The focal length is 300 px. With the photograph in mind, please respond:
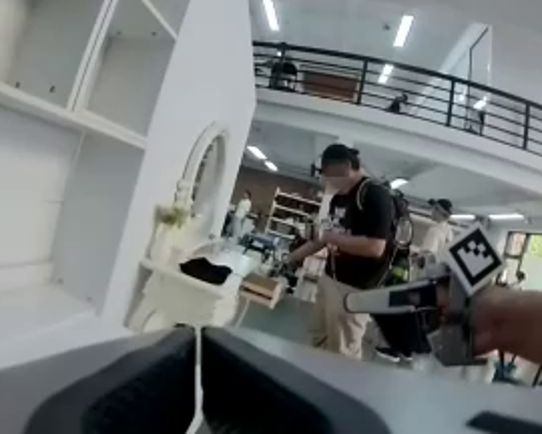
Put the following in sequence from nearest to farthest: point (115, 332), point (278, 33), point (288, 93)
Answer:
point (115, 332) < point (288, 93) < point (278, 33)

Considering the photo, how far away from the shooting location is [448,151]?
13.179 ft

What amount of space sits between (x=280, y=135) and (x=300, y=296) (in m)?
2.555

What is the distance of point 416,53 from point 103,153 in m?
6.511

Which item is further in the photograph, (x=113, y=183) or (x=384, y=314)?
(x=113, y=183)

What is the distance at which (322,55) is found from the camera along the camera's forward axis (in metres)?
4.379

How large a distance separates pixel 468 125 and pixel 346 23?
112.83 inches

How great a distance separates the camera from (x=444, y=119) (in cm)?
423.2

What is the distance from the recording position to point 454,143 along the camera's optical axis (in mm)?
3932

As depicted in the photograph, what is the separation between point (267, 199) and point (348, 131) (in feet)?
7.796

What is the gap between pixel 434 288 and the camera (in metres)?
0.359

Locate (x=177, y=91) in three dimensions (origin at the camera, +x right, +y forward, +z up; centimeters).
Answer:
(-39.7, 122.2, 55.7)

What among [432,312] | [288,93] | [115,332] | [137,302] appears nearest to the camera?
[432,312]

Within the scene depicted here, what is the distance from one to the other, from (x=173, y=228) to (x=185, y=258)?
177 mm

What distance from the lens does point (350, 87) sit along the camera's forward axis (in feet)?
13.968

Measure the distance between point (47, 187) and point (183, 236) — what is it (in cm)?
90.8

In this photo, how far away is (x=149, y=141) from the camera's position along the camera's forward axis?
2.429ft

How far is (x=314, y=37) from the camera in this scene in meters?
5.381

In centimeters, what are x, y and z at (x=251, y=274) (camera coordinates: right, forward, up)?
(-11.6, 196.7, -37.0)

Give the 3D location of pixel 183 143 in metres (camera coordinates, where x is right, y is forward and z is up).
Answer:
(-0.432, 1.451, 0.370)

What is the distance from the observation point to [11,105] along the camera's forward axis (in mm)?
447

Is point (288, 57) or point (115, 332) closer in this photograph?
point (115, 332)
